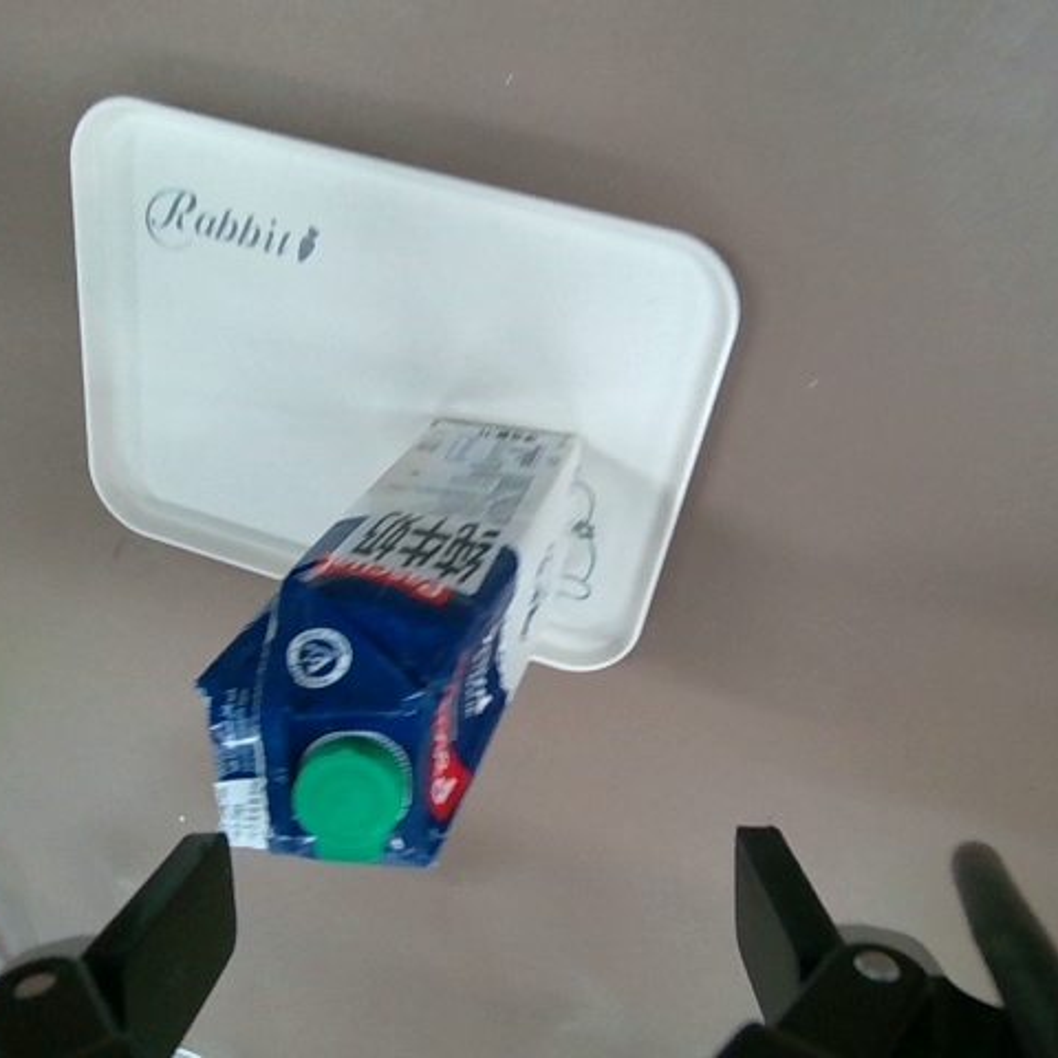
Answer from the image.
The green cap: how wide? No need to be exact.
Edge to edge, the green cap spans 3 cm.
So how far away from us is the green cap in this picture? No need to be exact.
Looking through the camera, the green cap is about 24 cm away.
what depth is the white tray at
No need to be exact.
The estimated depth of the white tray from the camera is 41 cm.
